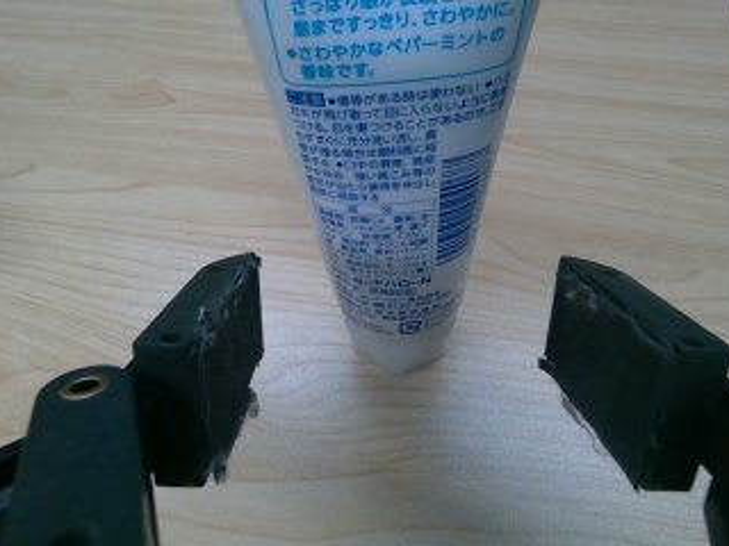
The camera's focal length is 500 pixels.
Tell me how far it is between the spot at pixel (48, 292) and the spot at pixel (379, 519).
(A) 7.2 cm
(B) 15.6 cm
-> (B) 15.6 cm
depth of the spot at pixel (117, 246)
(A) 20.9 cm
(B) 38.1 cm
-> (A) 20.9 cm
Estimate how far from the lens the spot at pixel (62, 290) is.
(A) 12.0 cm
(B) 19.8 cm
-> (B) 19.8 cm
Is the spot at pixel (379, 519) less than 18 cm away from where the picture was taken?
(A) Yes
(B) No
-> (A) Yes
Given the spot at pixel (379, 469) and the spot at pixel (48, 292), return the one farther from the camera.
(A) the spot at pixel (48, 292)
(B) the spot at pixel (379, 469)
-> (A) the spot at pixel (48, 292)
How far does the spot at pixel (379, 469) sit from the spot at pixel (117, 246)?
(A) 7.5 cm
(B) 4.0 cm
(C) 14.3 cm
-> (C) 14.3 cm
Measure the straight-line distance from the spot at pixel (151, 317) to the spot at pixel (62, 290).
(A) 2.3 cm
(B) 4.3 cm
-> (B) 4.3 cm
Find the depth of the spot at pixel (128, 262).
(A) 211.9 cm
(B) 20.4 cm
(C) 44.5 cm
(D) 97.1 cm
-> (B) 20.4 cm
